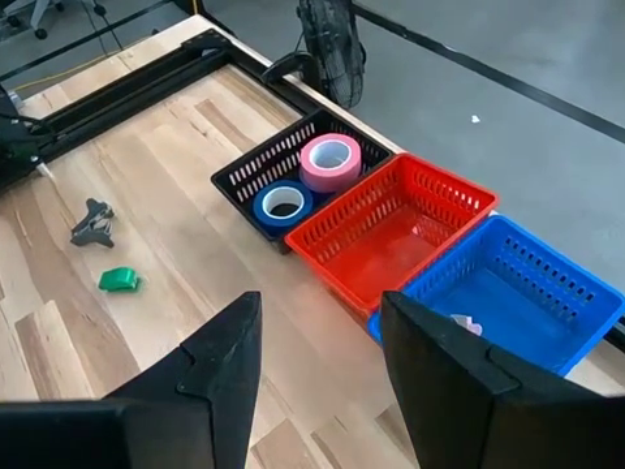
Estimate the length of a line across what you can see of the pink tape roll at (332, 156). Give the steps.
True size ≈ 6.1 cm
Edges: (301, 162), (361, 162)
Apparent size = 361 - 301 = 60 px
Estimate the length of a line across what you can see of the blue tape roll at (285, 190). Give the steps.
True size ≈ 6.2 cm
Edges: (261, 225), (301, 185)
Apparent size = √((301 - 261)² + (225 - 185)²) = 57 px
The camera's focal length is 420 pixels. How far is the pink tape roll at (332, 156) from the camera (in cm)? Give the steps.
Depth = focal length · true size / apparent size = 420 · 6.1 / 60 = 42.7 cm
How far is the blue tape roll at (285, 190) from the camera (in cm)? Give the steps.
Depth = focal length · true size / apparent size = 420 · 6.2 / 57 = 45.7 cm
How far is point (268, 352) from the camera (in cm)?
37.6
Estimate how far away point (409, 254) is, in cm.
40.5
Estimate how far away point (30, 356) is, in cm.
40.9
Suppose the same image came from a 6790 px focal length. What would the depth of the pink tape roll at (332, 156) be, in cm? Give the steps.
Depth = focal length · true size / apparent size = 6790 · 6.1 / 60 = 690.3 cm
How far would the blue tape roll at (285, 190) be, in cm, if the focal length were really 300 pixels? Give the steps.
Depth = focal length · true size / apparent size = 300 · 6.2 / 57 = 32.6 cm
